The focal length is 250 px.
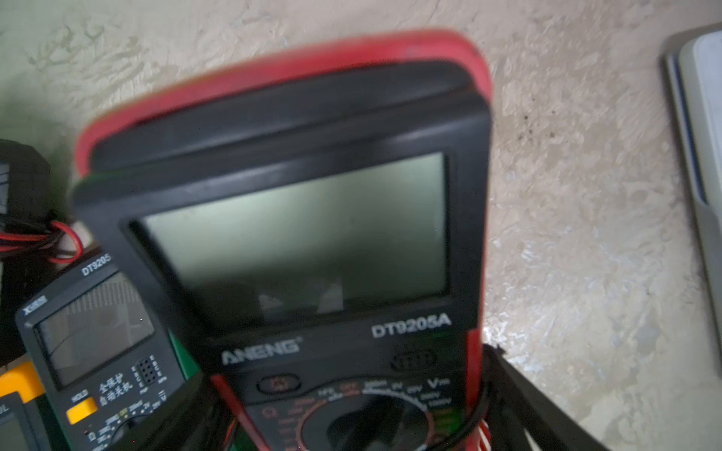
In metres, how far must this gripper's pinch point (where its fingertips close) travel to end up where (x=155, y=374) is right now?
0.106

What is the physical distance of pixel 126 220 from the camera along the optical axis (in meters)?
0.050

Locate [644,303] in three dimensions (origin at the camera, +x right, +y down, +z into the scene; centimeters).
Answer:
(15.6, 4.1, 13.7)

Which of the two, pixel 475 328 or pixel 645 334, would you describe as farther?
pixel 645 334

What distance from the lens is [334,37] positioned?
14.6cm

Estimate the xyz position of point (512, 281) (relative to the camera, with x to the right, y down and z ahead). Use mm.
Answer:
(87, 30, 142)

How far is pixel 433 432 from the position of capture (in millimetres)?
83

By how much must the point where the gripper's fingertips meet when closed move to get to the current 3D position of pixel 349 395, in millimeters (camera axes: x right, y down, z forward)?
(-3, -2, -18)

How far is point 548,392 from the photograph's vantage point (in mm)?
141

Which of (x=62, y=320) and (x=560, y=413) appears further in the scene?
(x=62, y=320)

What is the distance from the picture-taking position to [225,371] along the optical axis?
0.071m

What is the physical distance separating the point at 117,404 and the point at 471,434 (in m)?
0.163

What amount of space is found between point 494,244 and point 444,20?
0.121 metres

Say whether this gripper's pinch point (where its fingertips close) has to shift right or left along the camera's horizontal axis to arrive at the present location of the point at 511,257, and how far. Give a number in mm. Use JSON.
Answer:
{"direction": "right", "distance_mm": 86}

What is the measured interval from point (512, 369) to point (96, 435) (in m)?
0.194

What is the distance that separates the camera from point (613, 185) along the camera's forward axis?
0.138 metres

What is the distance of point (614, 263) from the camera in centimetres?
13.8

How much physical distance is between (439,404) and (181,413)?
75mm

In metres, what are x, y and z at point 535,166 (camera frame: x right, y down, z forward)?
(0.099, -0.029, 0.140)

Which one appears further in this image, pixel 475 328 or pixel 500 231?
pixel 500 231

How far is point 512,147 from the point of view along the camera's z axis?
0.141 metres

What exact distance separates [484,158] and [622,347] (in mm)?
168

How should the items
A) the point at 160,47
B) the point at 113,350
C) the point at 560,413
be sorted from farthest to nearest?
the point at 160,47 → the point at 113,350 → the point at 560,413

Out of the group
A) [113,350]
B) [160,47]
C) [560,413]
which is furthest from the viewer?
[160,47]

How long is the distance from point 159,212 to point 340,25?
0.475 feet

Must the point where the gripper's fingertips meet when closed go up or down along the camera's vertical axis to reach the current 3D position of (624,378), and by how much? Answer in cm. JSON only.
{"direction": "down", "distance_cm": 2.8}

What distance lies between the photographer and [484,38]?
0.462 feet
